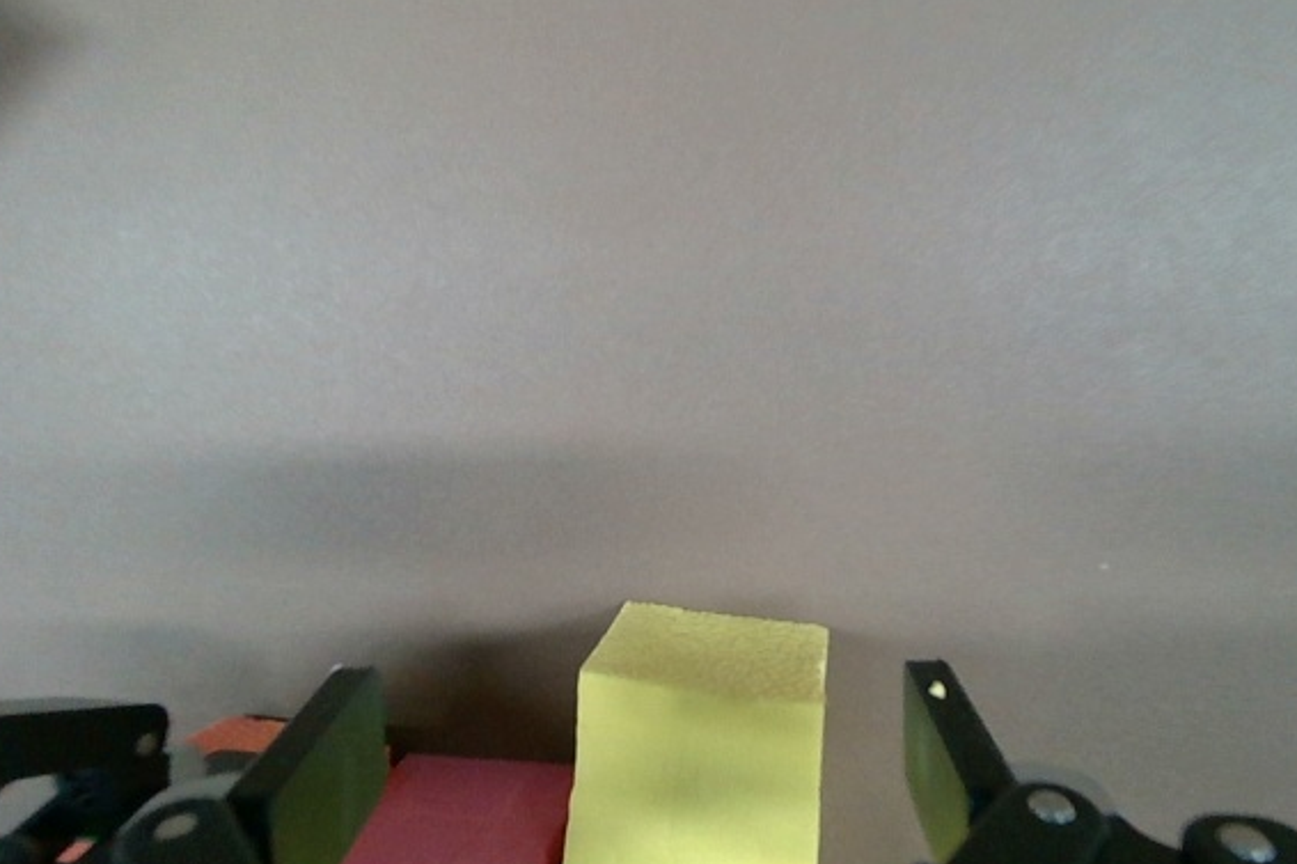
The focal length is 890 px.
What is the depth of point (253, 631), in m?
0.278
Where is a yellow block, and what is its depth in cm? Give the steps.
Location: (702, 750)
Opposite edges: (575, 749), (820, 760)
Size in the image = √((820 − 575)² + (760 − 749)²) = 245 px
Physical size ≈ 5.5 cm
Distance = focal length × physical size ÷ size in the image = 890 × 5.5 ÷ 245 = 20.0 cm
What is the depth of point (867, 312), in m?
0.255
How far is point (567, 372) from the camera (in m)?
0.265
